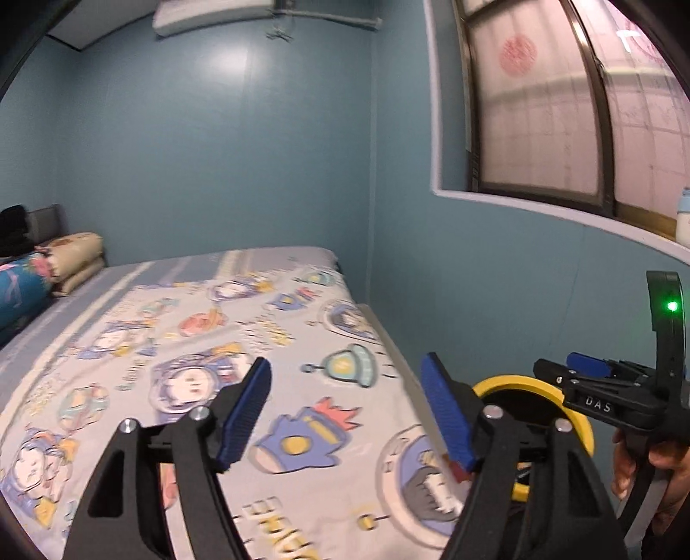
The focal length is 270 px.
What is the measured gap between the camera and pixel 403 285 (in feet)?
4.427

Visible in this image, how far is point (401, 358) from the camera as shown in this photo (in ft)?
4.512

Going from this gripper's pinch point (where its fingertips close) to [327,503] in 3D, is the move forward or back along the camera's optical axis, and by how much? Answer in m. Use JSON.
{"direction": "forward", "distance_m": 0.153}

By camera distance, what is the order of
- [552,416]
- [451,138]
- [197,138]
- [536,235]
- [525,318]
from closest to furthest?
[552,416]
[536,235]
[525,318]
[451,138]
[197,138]

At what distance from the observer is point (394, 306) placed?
148.5cm

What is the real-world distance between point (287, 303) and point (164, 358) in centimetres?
44.5

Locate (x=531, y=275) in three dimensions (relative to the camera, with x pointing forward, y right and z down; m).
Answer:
(0.541, 0.460, -0.044)

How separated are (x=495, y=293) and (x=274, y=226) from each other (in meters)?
1.403

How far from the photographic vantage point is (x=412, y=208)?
3.804 feet

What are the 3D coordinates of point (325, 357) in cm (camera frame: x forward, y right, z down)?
(61.9, -4.7, 15.4)

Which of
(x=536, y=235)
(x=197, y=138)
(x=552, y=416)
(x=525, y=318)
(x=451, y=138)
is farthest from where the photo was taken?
(x=197, y=138)

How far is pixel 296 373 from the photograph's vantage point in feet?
1.845

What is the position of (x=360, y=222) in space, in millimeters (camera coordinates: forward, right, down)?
(1775, 104, -479)

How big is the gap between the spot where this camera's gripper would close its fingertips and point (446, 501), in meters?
0.332

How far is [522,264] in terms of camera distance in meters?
0.564

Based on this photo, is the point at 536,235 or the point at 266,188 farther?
the point at 266,188

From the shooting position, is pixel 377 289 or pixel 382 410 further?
pixel 377 289

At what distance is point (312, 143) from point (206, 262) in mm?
1000

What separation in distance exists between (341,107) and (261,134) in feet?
1.820

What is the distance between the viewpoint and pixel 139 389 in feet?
1.485

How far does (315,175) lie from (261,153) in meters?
0.388

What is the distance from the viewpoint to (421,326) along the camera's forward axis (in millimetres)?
1164

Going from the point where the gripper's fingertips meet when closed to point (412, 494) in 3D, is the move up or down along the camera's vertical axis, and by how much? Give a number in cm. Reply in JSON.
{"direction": "down", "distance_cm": 25.5}

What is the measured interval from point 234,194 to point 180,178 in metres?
0.423

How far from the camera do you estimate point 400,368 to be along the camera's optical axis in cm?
130.8

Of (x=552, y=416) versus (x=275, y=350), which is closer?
(x=552, y=416)

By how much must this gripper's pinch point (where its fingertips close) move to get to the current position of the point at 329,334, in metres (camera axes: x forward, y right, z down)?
(0.583, -0.043, 0.078)
